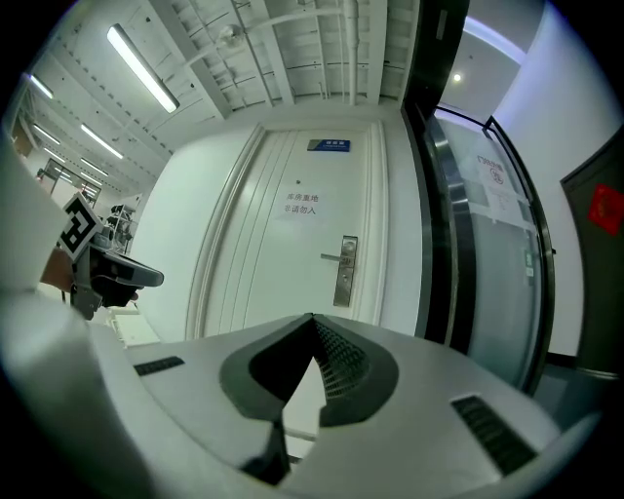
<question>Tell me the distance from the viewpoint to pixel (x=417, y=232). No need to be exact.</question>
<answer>Around 26 inches.</answer>
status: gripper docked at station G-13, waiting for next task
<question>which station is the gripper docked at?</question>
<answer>G-13</answer>
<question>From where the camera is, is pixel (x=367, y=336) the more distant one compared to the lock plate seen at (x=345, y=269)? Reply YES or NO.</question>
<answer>NO.</answer>
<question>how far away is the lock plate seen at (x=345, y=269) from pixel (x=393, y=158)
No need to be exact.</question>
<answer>Around 31 inches.</answer>
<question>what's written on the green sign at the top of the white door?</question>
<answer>the sign there is blue, not green, and its writing is too small to read</answer>
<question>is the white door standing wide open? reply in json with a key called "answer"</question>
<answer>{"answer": "no"}</answer>
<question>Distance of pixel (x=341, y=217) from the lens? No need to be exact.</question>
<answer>Around 31 inches.</answer>
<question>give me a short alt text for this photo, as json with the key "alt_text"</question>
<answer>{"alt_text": "fisheye view over a gripper facing a closed white door with a metal handle, next to a glass door"}</answer>
